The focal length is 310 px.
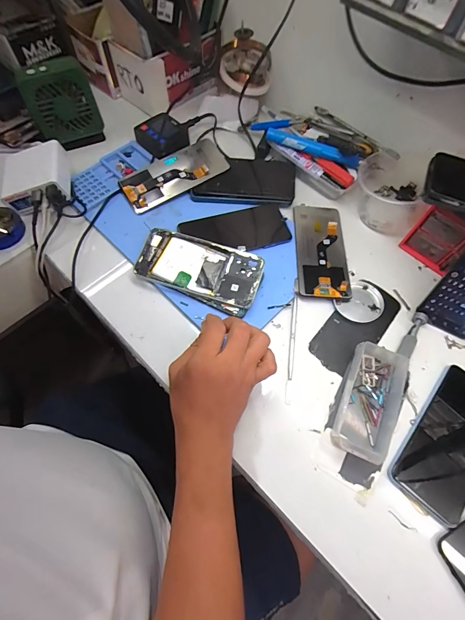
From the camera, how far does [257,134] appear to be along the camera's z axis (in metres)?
0.534

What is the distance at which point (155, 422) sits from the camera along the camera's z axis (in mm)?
555

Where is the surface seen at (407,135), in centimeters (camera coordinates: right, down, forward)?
(26.1, -26.1, 46.4)

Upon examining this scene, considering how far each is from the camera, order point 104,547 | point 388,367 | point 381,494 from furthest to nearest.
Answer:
1. point 388,367
2. point 381,494
3. point 104,547

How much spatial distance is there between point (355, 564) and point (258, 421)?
160 mm

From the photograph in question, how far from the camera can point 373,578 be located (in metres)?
0.300

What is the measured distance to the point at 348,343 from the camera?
0.399 metres

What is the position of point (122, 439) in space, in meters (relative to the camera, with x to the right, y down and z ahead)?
(-0.184, 0.217, 0.520)

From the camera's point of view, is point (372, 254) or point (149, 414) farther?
point (149, 414)

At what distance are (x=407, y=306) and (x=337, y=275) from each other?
0.346 ft

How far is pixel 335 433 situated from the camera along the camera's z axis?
0.351 m

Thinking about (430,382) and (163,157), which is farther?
(163,157)

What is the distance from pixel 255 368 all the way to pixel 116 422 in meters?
0.339

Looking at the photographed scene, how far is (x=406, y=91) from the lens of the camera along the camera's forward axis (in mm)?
423

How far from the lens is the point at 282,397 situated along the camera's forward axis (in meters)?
0.363

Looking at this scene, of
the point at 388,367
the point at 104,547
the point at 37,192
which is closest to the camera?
the point at 104,547

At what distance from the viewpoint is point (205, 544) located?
27.7 centimetres

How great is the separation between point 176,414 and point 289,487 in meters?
0.146

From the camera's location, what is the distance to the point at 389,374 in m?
0.377

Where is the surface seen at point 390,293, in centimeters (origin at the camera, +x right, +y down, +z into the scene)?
(22.1, -2.3, 43.6)

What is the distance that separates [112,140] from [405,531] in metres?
0.677

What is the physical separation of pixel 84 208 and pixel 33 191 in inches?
2.57

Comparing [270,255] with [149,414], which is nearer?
[270,255]
